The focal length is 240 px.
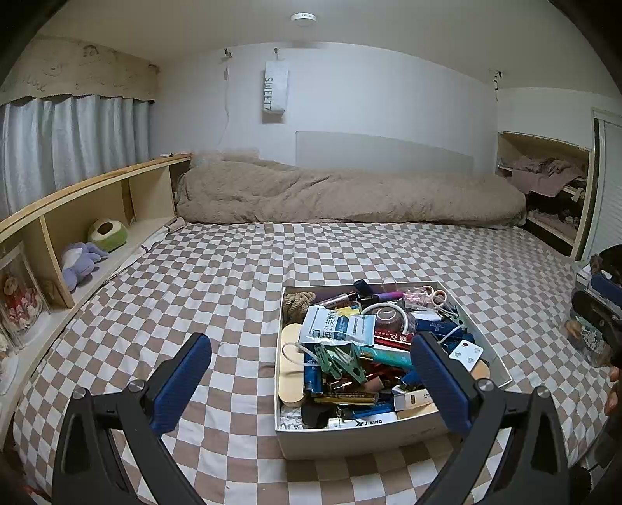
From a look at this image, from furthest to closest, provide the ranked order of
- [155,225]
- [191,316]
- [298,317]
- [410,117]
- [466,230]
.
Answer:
[410,117], [466,230], [155,225], [191,316], [298,317]

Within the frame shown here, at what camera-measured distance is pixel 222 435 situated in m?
0.254

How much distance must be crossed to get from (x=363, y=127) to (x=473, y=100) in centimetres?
86.3

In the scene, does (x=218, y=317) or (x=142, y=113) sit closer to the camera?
(x=218, y=317)

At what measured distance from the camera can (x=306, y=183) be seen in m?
1.057

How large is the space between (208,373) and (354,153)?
1240 mm

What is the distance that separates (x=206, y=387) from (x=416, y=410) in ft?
1.014

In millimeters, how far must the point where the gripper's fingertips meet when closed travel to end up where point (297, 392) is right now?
158

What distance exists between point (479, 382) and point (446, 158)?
5.140ft

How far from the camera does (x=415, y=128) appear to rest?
1.125 m

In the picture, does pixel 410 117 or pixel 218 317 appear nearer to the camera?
pixel 218 317

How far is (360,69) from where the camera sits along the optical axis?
956mm

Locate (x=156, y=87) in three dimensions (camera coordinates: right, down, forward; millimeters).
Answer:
(-899, -1061, 890)

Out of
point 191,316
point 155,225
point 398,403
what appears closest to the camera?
point 398,403

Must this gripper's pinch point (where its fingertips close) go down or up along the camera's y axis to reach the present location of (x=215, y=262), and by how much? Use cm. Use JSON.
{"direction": "up", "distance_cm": 4.5}

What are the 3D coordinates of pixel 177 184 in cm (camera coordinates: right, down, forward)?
(-64.2, -40.1, 99.9)

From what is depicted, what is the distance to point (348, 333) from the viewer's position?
0.959 ft

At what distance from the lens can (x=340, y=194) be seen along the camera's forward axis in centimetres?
103.6

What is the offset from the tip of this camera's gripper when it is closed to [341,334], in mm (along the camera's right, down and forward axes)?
(41, 51, 162)

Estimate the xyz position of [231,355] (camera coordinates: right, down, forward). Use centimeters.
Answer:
(-14.2, 16.3, 39.9)

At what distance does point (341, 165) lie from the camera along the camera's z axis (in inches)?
48.26

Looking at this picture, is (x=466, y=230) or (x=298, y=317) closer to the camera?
(x=298, y=317)

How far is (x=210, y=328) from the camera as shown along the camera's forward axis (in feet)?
1.498

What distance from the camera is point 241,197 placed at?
96.6cm

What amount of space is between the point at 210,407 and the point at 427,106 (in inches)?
64.24

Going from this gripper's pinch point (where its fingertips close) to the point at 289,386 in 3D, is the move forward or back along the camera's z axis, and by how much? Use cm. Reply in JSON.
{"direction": "forward", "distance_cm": 12.3}

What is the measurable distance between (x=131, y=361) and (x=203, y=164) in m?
0.953
